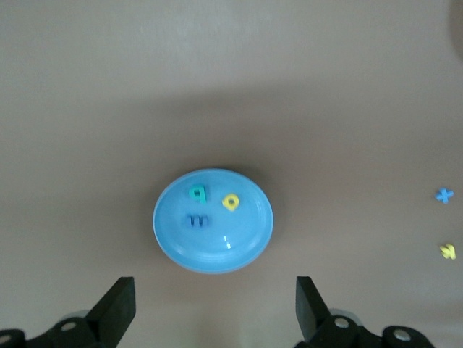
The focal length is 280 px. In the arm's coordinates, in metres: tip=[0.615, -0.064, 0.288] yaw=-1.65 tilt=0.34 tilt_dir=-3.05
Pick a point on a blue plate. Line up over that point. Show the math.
Blue plate: pixel (213, 217)
Going straight down, the gripper lands at: (214, 138)
Gap right in the image ≈ -0.008 m
Gap up in the image ≈ -0.137 m
Image right, in the arm's axes = (cos(yaw), sin(yaw)) = (cos(-1.65), sin(-1.65)) = (-0.079, -0.997)
Image up, in the arm's axes = (-sin(yaw), cos(yaw)) = (0.997, -0.079)
Move = gap right × image right + gap up × image up = -0.008 × (-0.079, -0.997) + (-0.137) × (0.997, -0.079) = (-0.136, 0.019) m
Goal = tip + move = (0.615, -0.064) + (-0.136, 0.019) = (0.479, -0.045) m
Length of the move = √((-0.136)² + 0.019²) = 0.137 m
Lined up to begin with (within 0.02 m)? 0.137 ≥ 0.02, so no
